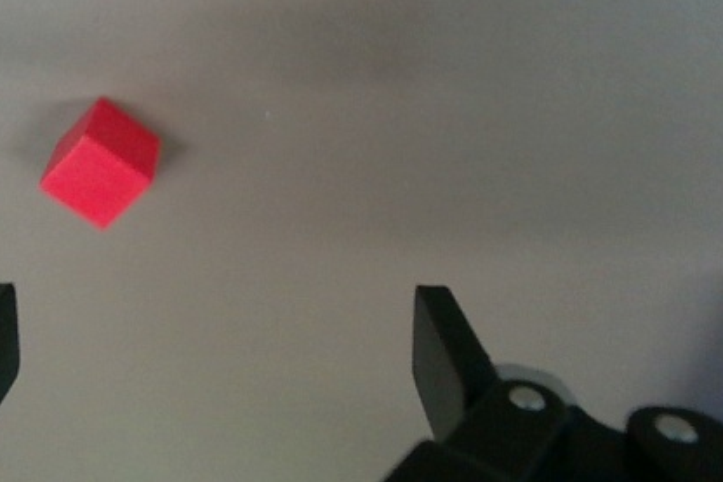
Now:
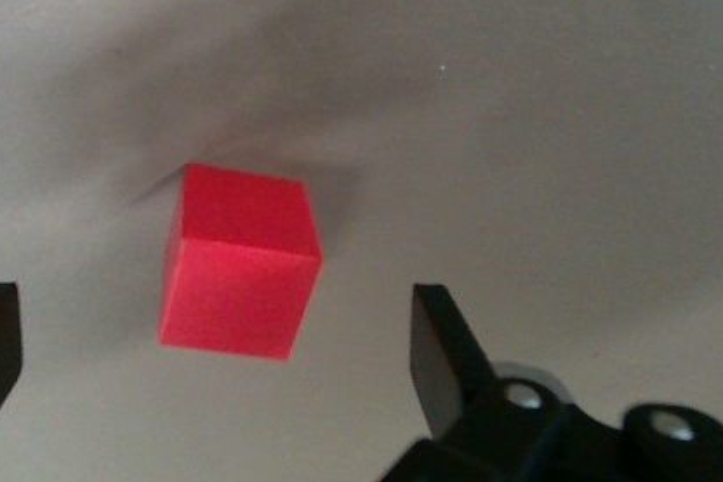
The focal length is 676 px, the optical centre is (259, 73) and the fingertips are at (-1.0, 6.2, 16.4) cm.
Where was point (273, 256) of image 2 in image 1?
[125, 170]
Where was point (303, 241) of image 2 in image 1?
[145, 169]
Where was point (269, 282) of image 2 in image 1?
[115, 183]
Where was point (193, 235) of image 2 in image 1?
[91, 138]
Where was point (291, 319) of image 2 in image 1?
[116, 208]
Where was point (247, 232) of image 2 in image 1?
[120, 150]
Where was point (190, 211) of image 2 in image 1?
[93, 124]
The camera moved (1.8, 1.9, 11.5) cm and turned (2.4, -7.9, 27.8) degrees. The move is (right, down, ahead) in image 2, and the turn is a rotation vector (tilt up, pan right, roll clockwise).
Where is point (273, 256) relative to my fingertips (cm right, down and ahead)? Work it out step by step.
Same point in image 1: (125, 170)
Lens distortion: small
With the camera's turn undone = (125, 170) rotated by (-2.4, 7.9, -27.8) degrees = (282, 226)
Disparity in y = 226 - 256 = -30 px
Pixels from centre = 226 - 73 = 153 px
Depth = (focal length × move down - pixels from centre × move ahead) / disparity = (676 × 1.9 - 153 × 11.5) / (-30) = (1284.4 - 1759.5) / (-30) = -475.1 / (-30) = 15.8 cm
Right of the camera = (x - centre x) × depth / focal length = (273 - 259) × 15.8 / 676 = 0.3 cm
Down from the camera = (y - centre y) × depth / focal length = (256 - 73) × 15.8 / 676 = 4.3 cm
From the fingertips = (right, down, depth) - fingertips = (0.3, 4.3, 15.8) - (-1.0, 6.2, 16.4) = (1.3, -1.9, -0.6) cm
Is that point where the fingertips would close? no
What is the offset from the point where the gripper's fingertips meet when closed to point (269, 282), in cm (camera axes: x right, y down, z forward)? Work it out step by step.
Same point in image 1: (115, 183)
Lens distortion: small
With the camera's turn undone = (115, 183) rotated by (-2.4, 7.9, -27.8) degrees = (280, 242)
Disparity in y = 242 - 282 = -40 px
Pixels from centre = 242 - 73 = 169 px
Depth = (focal length × move down - pixels from centre × move ahead) / disparity = (676 × 1.9 - 169 × 11.5) / (-40) = (1284.4 - 1943.5) / (-40) = -659.1 / (-40) = 16.5 cm
Right of the camera = (x - centre x) × depth / focal length = (269 - 259) × 16.5 / 676 = 0.2 cm
Down from the camera = (y - centre y) × depth / focal length = (282 - 73) × 16.5 / 676 = 5.1 cm
From the fingertips = (right, down, depth) - fingertips = (0.2, 5.1, 16.5) - (-1.0, 6.2, 16.4) = (1.2, -1.1, 0.1) cm
Is that point where the fingertips would close? maybe
